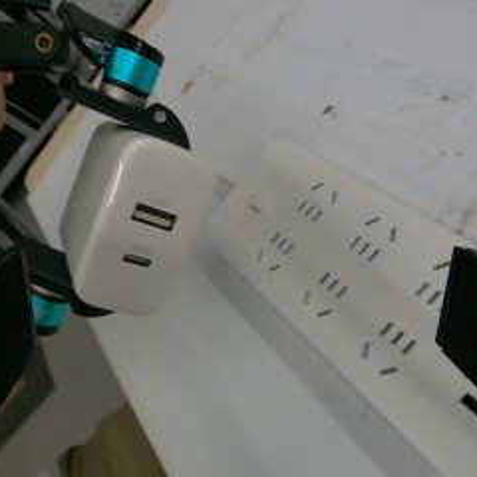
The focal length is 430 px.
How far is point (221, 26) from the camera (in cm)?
43.5
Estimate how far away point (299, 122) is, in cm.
32.4
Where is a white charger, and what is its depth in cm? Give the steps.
Pixel: (144, 187)
Edge pixels: (98, 304), (162, 139)
Size in the image = √((162 - 98)² + (304 - 139)²) = 177 px
True size ≈ 4.6 cm
Distance = focal length · true size / size in the image = 430 · 4.6 / 177 = 11.2 cm
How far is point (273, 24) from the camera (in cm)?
38.7
